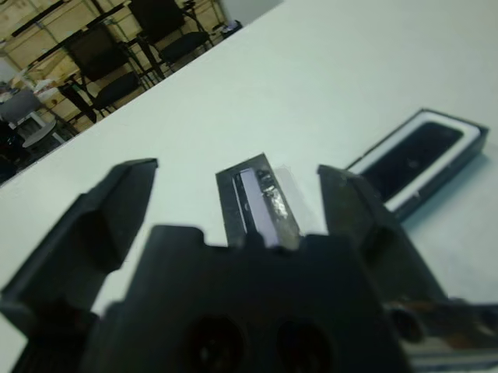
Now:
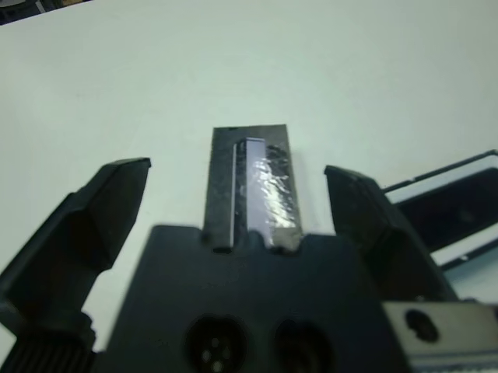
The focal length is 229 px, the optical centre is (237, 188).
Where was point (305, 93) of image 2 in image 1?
[275, 126]
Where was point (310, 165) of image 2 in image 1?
[293, 173]
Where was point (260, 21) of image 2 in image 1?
[227, 89]
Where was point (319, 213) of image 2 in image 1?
[311, 204]
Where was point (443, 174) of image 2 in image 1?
[385, 142]
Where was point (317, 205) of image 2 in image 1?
[307, 199]
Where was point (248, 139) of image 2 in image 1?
[241, 172]
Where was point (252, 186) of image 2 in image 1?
[252, 201]
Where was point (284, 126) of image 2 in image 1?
[263, 154]
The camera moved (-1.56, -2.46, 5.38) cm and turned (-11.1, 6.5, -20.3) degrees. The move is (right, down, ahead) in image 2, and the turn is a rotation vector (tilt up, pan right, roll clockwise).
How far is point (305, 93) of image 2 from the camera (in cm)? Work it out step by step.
In image 1: (275, 126)
Lens distortion: small
With the camera's turn undone = (275, 126) rotated by (11.1, -6.5, 20.3) degrees = (279, 92)
Shift in x = 279 - 305 = -26 px
Pixels from centre = 279 - 237 = 42 px
Depth = (focal length * move right - pixels from centre * move ahead) / shift = (229 * (-1.56) - 42 * 5.38) / (-26) = (-357.24 - 225.96) / (-26) = -583.2 / (-26) = 22.4 cm
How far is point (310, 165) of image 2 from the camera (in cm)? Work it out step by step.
In image 1: (293, 173)
Lens distortion: small
With the camera's turn undone = (293, 173) rotated by (11.1, -6.5, 20.3) degrees = (277, 145)
Shift in x = 277 - 310 = -33 px
Pixels from centre = 277 - 237 = 40 px
Depth = (focal length * move right - pixels from centre * move ahead) / shift = (229 * (-1.56) - 40 * 5.38) / (-33) = (-357.24 - 215.2) / (-33) = -572.44 / (-33) = 17.3 cm
